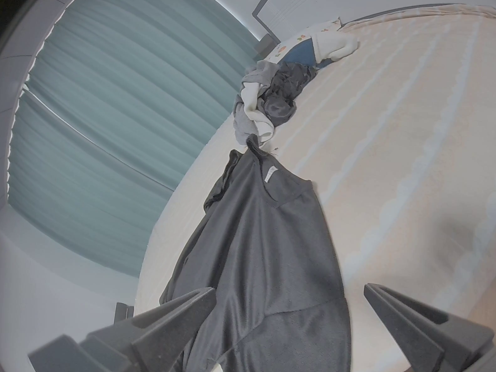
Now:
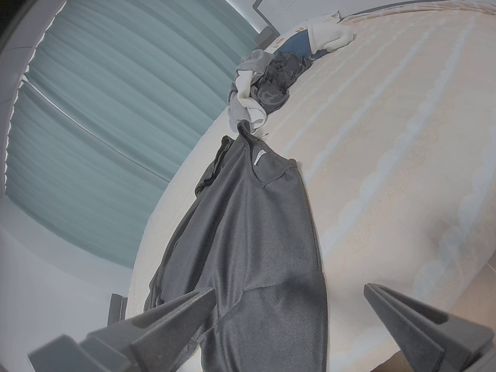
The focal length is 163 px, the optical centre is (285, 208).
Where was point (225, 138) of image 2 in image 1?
[232, 152]
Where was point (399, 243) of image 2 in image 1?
[418, 270]
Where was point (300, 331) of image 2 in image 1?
[325, 353]
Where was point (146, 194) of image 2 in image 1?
[150, 203]
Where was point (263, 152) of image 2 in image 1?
[275, 169]
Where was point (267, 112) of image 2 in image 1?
[275, 125]
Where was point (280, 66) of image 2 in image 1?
[286, 76]
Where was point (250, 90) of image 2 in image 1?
[257, 103]
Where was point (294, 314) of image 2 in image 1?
[319, 338]
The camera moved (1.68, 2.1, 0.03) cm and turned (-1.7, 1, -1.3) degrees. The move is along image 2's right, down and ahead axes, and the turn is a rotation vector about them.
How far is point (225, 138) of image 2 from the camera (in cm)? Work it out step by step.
In image 1: (232, 152)
Lens distortion: too large to triangulate
Depth by eye ≈ 35.6 cm
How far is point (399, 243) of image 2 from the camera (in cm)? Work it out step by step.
In image 1: (418, 270)
Lens distortion: too large to triangulate
Depth by eye ≈ 9.9 cm
